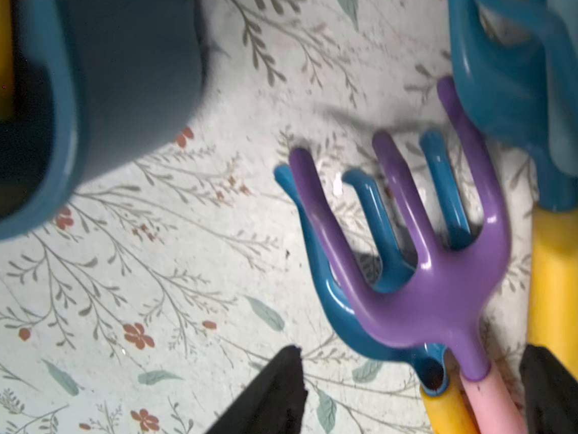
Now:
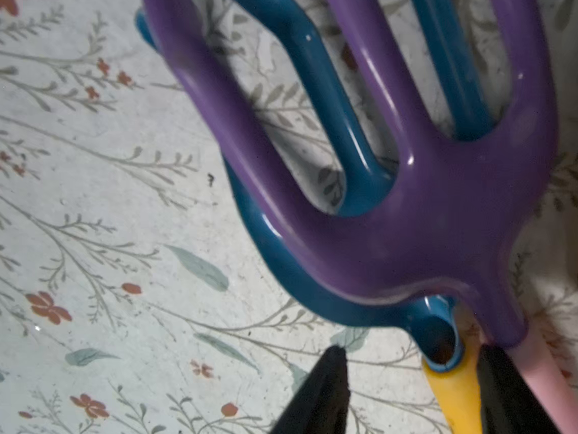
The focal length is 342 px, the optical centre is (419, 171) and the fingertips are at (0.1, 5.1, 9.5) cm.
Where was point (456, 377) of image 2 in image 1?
[443, 400]
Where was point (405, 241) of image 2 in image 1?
[420, 309]
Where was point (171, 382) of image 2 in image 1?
[220, 401]
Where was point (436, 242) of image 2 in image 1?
[437, 310]
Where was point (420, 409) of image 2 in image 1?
[413, 431]
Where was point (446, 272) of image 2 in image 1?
[440, 329]
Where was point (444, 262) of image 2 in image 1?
[441, 322]
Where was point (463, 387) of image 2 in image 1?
[448, 407]
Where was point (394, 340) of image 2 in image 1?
[399, 375]
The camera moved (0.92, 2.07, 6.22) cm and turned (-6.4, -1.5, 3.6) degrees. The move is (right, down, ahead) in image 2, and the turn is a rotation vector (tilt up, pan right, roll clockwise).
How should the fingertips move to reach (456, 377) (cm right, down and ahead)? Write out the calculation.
Match in image 1: (443, 400)
Lens distortion: small, but non-square pixels can throw off triangulation
Depth ≈ 10.7 cm
Right of the camera ≈ 1.2 cm
Down from the camera ≈ 6.0 cm
From the fingertips = (right, down, depth) - fingertips = (1.2, 6.0, 10.7) - (0.1, 5.1, 9.5) = (1.1, 0.9, 1.2) cm
If I closed now, would that point be between the fingertips? maybe
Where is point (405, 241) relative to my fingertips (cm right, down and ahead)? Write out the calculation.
Match in image 1: (420, 309)
Lens distortion: small
With the camera's turn undone = (420, 309) rotated by (6.4, 1.5, -3.6) degrees = (436, 266)
Parallax in x = 436 - 405 = 31 px
Pixels from centre = 436 - 419 = 17 px
Depth = (focal length · move right - pixels from centre · move ahead) / parallax = (342 · 0.92 - 17 · 6.22) / 31 = (314.64 - 105.74) / 31 = 208.9 / 31 = 6.7 cm
Right of the camera = (x - centre x) · depth / focal length = (405 - 419) · 6.7 / 342 = -0.3 cm
Down from the camera = (y - centre y) · depth / focal length = (241 - 171) · 6.7 / 342 = 1.4 cm
From the fingertips = (right, down, depth) - fingertips = (-0.3, 1.4, 6.7) - (0.1, 5.1, 9.5) = (-0.4, -3.7, -2.8) cm
If I closed now, would that point be between the fingertips? no
